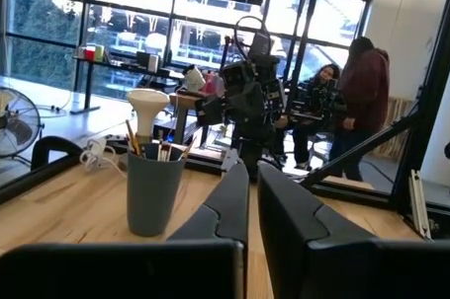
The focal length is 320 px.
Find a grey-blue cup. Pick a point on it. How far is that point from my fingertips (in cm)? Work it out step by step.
Where the fingertips would meet: at (253, 180), depth ≈ 11.0 cm
Grey-blue cup: at (154, 176), depth ≈ 43.3 cm
Ahead = object depth − fingertip depth = 43.3 − 11.0 = 32.3 cm
Right of the fingertips ≈ -10.3 cm
Down from the fingertips ≈ 5.1 cm
Total distance = √(ahead² + right² + down²) = √(32.3² + (-10.3)² + 5.1²) = 34.3 cm
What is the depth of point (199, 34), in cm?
440.2
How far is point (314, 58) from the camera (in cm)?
434.9
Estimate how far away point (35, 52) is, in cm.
453.7
